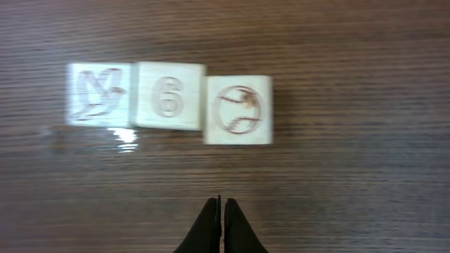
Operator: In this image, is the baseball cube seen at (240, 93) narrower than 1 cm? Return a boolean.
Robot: false
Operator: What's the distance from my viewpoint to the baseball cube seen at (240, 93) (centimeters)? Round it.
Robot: It's 10 cm away.
